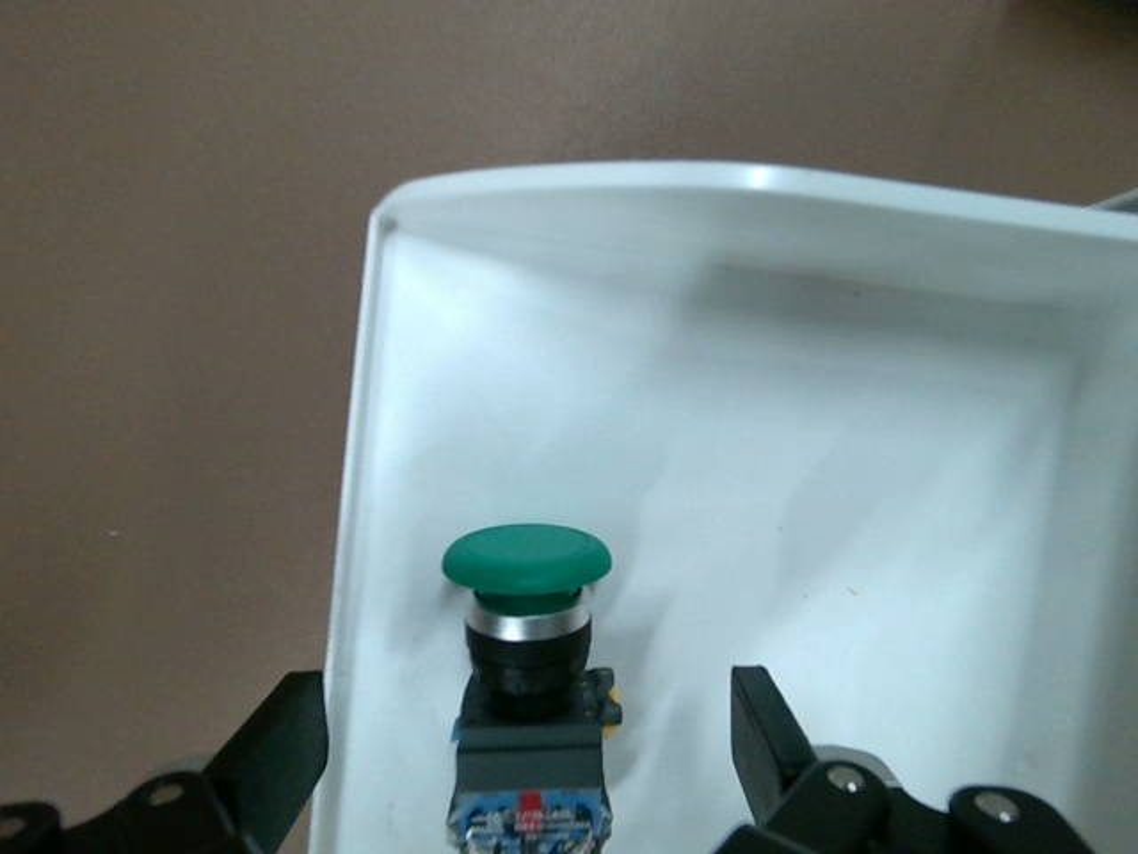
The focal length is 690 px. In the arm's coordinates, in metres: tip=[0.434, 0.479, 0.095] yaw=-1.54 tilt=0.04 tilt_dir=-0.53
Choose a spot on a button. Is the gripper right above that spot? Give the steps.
Button: pixel (528, 684)
Going straight down, the gripper lands at: (529, 659)
Gap right in the picture ~ 0.000 m
Gap up in the picture ~ -0.007 m
Picture right, in the arm's axes = (cos(yaw), sin(yaw)) = (cos(-1.54), sin(-1.54)) = (0.031, -1.000)
Picture up, in the arm's axes = (-sin(yaw), cos(yaw)) = (1.000, 0.031)
Move = gap right * picture right + gap up * picture up = 0.000 * (0.031, -1.000) + (-0.007) * (1.000, 0.031) = (-0.007, 0.000) m
Goal = tip + move = (0.434, 0.479) + (-0.007, 0.000) = (0.427, 0.479) m
Length of the move = sqrt((-0.007)**2 + 0.000**2) = 0.007 m
Lined up (within 0.02 m)? 0.007 < 0.02, so yes
